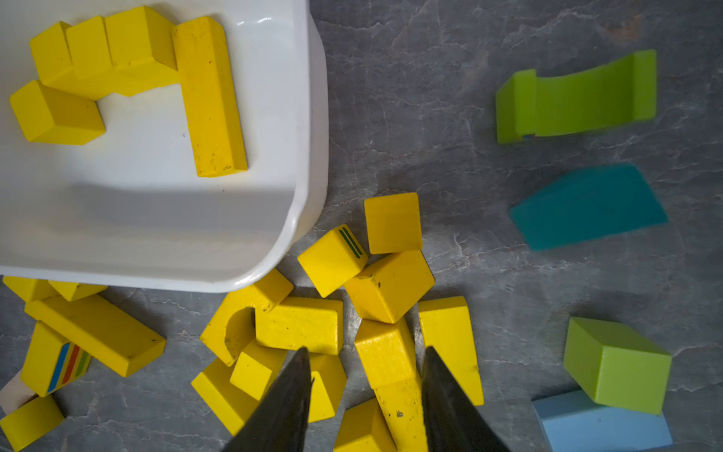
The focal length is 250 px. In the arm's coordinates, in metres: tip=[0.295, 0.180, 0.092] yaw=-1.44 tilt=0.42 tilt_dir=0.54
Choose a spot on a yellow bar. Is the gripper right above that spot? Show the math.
Yellow bar: at (391, 352)
Where the gripper would land: (380, 306)
Gap right in the picture ≈ 0.006 m
Gap up in the picture ≈ -0.026 m
Picture right, in the arm's axes = (cos(yaw), sin(yaw)) = (cos(-1.44), sin(-1.44)) = (0.130, -0.991)
Picture up, in the arm's axes = (-sin(yaw), cos(yaw)) = (0.991, 0.130)
Move = gap right · picture right + gap up · picture up = 0.006 · (0.130, -0.991) + (-0.026) · (0.991, 0.130) = (-0.025, -0.009) m
Target = tip + move = (0.295, 0.180) + (-0.025, -0.009) = (0.270, 0.171) m
Distance to move = √((-0.025)² + (-0.009)²) = 0.027 m
Lined up (within 0.02 m)? 0.027 ≥ 0.02, so no
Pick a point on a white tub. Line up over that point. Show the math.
White tub: at (313, 98)
Where the gripper would land: (380, 306)
Gap right in the picture ≈ -0.026 m
Gap up in the picture ≈ 0.097 m
Picture right, in the arm's axes = (cos(yaw), sin(yaw)) = (cos(-1.44), sin(-1.44)) = (0.130, -0.991)
Picture up, in the arm's axes = (-sin(yaw), cos(yaw)) = (0.991, 0.130)
Move = gap right · picture right + gap up · picture up = -0.026 · (0.130, -0.991) + 0.097 · (0.991, 0.130) = (0.093, 0.038) m
Target = tip + move = (0.295, 0.180) + (0.093, 0.038) = (0.388, 0.218) m
Distance to move = √(0.093² + 0.038²) = 0.100 m
Already lined up (within 0.02 m)? 0.100 ≥ 0.02, so no
